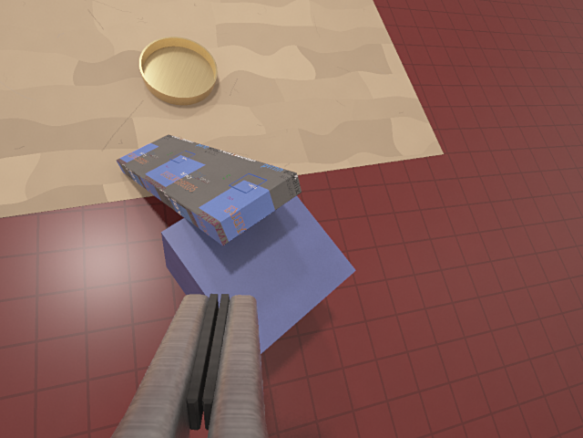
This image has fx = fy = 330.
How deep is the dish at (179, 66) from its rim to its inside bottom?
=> approx. 0.3 in
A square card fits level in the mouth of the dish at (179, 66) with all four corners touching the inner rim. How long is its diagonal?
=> approx. 2.4 in
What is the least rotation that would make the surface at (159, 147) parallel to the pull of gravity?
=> approx. 44°
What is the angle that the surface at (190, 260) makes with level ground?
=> approx. 0°
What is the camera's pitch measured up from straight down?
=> approx. 27°
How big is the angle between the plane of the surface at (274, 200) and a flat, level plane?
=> approx. 44°
